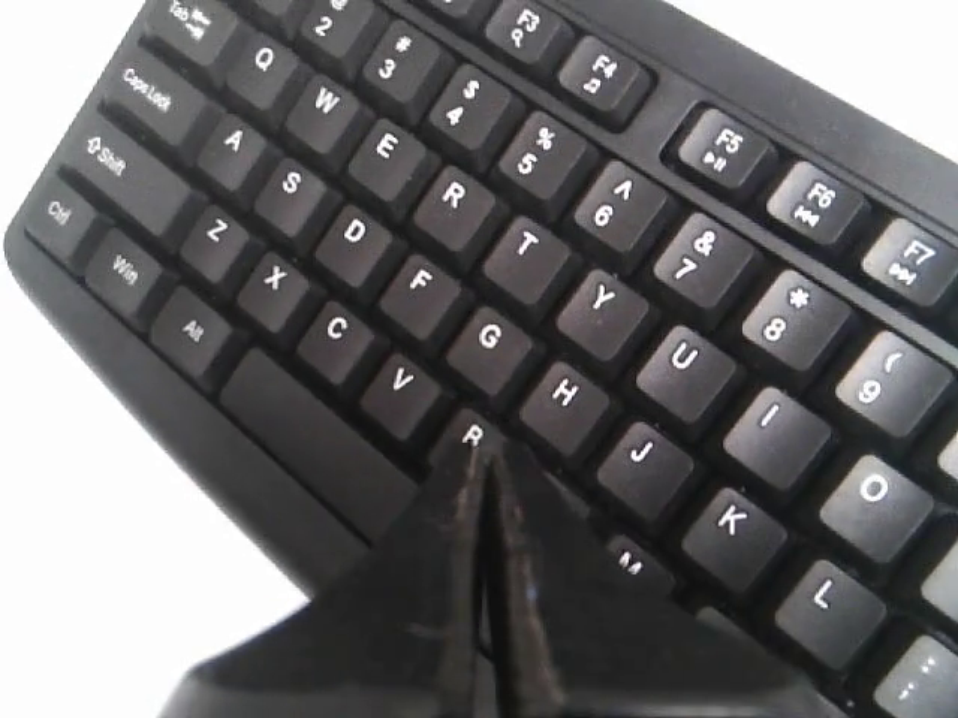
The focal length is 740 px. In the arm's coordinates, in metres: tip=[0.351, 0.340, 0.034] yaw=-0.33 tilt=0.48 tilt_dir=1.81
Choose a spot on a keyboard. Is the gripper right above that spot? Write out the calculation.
Keyboard: at (348, 238)
Where the gripper would land: (520, 504)
Error right in the picture: about -0.040 m
Error up in the picture: about 0.055 m
Picture right, in the arm's axes = (cos(yaw), sin(yaw)) = (cos(-0.33), sin(-0.33)) = (0.946, -0.324)
Picture up, in the arm's axes = (-sin(yaw), cos(yaw)) = (0.324, 0.946)
Move = error right * picture right + error up * picture up = -0.040 * (0.946, -0.324) + 0.055 * (0.324, 0.946) = (-0.020, 0.065) m
Target = tip + move = (0.351, 0.340) + (-0.020, 0.065) = (0.331, 0.405) m
Length of the move = sqrt((-0.020)^2 + 0.065^2) = 0.068 m
Lined up (within 0.02 m)? 0.068 >= 0.02, so no
